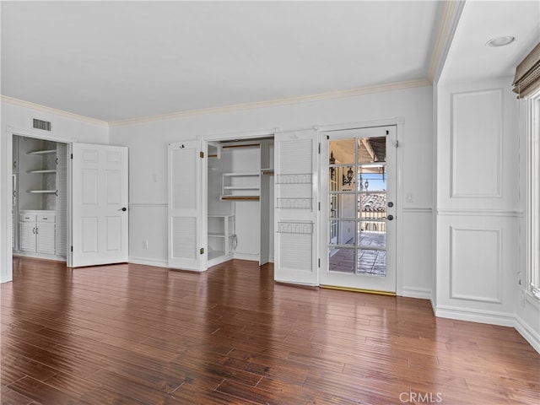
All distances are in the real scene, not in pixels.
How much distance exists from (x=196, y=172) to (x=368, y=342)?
343cm

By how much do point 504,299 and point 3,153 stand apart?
20.0 ft

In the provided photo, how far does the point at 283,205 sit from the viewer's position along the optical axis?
422cm

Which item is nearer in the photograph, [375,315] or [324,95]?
[375,315]

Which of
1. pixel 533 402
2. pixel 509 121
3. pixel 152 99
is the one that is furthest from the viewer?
pixel 152 99

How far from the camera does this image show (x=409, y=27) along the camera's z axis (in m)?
2.45

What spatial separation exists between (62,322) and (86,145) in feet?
10.8

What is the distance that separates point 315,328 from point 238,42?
2.60 metres

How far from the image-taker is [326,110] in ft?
13.2

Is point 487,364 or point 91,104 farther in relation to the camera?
point 91,104

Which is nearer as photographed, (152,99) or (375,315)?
(375,315)

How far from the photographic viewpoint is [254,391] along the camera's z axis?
181cm

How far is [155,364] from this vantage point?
2.09m

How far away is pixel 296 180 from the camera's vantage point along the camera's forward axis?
4129 mm

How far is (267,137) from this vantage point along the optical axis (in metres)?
4.59

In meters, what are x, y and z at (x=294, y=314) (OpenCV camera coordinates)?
(0.24, 1.10, 3.03)

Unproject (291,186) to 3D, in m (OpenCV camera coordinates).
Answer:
(0.29, -0.21, 4.17)

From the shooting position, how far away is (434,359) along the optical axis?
218cm

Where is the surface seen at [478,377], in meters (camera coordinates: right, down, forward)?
(1.33, 1.12, 1.96)

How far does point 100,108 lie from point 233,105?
207 centimetres

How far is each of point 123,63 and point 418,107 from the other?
128 inches

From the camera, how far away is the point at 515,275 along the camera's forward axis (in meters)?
2.75

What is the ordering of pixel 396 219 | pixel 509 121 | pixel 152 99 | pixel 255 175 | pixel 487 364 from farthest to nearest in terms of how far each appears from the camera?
pixel 255 175 → pixel 152 99 → pixel 396 219 → pixel 509 121 → pixel 487 364
